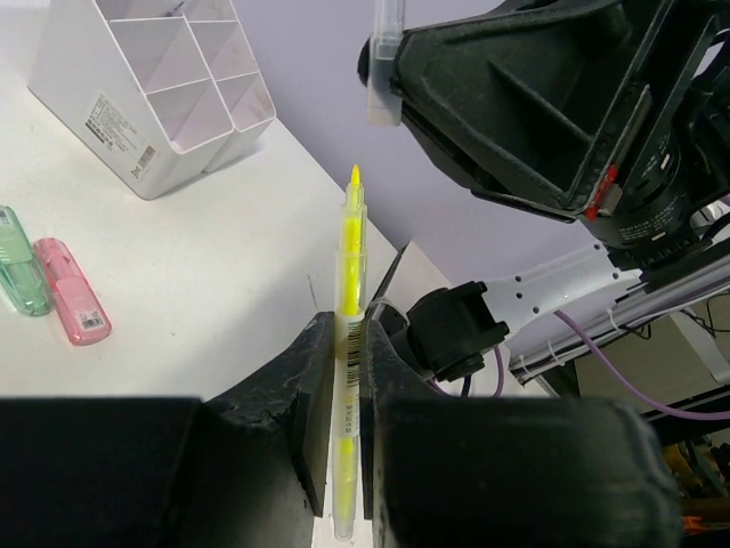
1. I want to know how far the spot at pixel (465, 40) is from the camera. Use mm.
about 124 mm
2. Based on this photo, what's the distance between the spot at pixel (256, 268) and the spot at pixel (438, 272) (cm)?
about 38.5 cm
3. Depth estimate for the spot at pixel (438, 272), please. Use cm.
about 77.1 cm
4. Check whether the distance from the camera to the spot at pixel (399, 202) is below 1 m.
yes
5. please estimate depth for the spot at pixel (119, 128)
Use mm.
about 377 mm
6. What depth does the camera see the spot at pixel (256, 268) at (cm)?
about 47.0 cm
